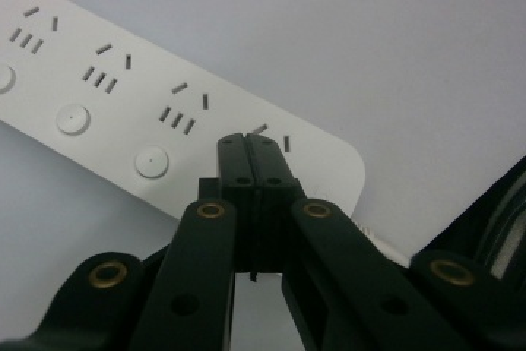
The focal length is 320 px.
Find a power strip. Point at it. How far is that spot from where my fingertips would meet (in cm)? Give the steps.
Where the fingertips would meet: pixel (250, 181), depth ≈ 11.2 cm
Power strip: pixel (94, 94), depth ≈ 14.8 cm
Ahead = object depth - fingertip depth = 14.8 - 11.2 = 3.6 cm
Right of the fingertips ≈ -7.0 cm
Down from the fingertips ≈ -4.0 cm
Straight-line distance = sqrt(ahead^2 + right^2 + down^2) = sqrt(3.6^2 + (-7.0)^2 + (-4.0)^2) = 8.8 cm
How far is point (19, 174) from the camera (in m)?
0.17
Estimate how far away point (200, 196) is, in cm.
9.3
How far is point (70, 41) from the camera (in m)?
0.15
